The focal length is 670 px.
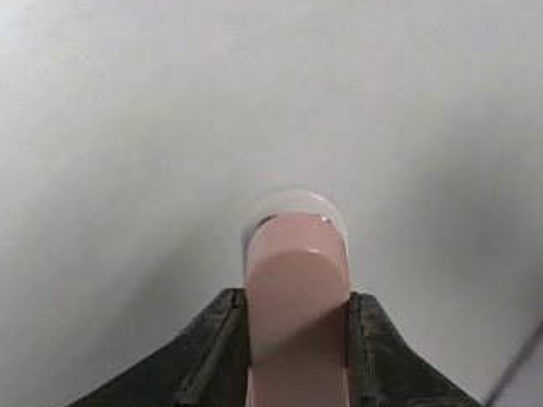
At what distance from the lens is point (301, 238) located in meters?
0.139

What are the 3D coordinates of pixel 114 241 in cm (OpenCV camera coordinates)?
(-6.4, 1.6, 28.1)

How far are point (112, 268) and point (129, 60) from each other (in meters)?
0.086

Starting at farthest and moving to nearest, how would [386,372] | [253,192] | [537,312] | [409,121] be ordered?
[537,312]
[409,121]
[253,192]
[386,372]

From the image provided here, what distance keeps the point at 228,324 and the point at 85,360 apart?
0.180 m

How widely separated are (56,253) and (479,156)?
0.221m

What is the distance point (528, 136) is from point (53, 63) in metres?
0.253

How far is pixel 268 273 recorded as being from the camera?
0.460ft

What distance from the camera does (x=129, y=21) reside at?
0.275 metres

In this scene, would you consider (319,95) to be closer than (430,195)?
Yes

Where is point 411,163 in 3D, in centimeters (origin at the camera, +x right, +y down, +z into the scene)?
(7.2, -2.0, 33.9)

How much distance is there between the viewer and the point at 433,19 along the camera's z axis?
33.6 cm

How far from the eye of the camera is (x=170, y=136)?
28.6 cm

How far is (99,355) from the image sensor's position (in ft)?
0.927

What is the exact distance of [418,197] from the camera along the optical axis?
34.3 centimetres

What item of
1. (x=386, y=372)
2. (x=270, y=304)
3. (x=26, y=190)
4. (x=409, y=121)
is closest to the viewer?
(x=386, y=372)

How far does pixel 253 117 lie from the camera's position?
11.85 inches

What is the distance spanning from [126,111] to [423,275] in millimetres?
174

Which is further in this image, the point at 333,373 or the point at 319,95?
the point at 319,95

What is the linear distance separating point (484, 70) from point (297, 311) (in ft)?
0.837

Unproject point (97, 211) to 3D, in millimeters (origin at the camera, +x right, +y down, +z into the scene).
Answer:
(-70, 3, 277)

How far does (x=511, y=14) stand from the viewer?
1.170 ft

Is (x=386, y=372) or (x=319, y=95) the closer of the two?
(x=386, y=372)
